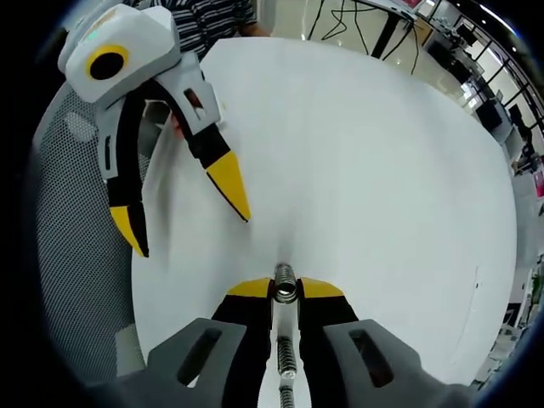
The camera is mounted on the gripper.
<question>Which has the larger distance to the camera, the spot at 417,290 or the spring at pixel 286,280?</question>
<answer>the spot at 417,290</answer>
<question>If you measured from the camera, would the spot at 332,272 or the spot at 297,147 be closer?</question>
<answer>the spot at 332,272</answer>
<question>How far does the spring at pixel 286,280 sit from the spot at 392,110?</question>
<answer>290 mm</answer>
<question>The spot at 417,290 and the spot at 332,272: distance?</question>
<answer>131 mm</answer>
